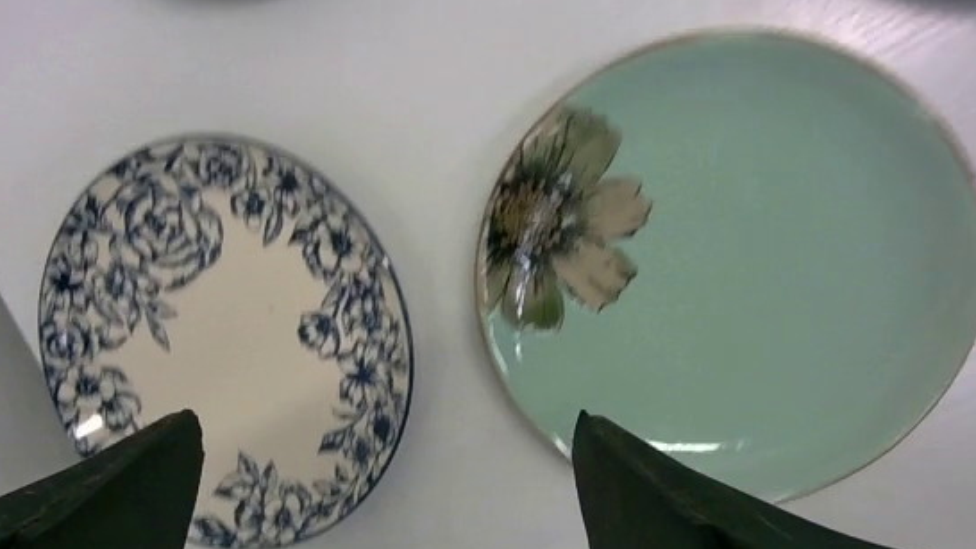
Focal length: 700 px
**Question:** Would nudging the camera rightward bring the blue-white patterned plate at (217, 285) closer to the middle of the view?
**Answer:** No.

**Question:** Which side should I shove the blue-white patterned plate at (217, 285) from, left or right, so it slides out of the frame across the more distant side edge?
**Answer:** Left.

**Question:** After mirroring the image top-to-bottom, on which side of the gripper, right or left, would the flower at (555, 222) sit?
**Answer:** Right.

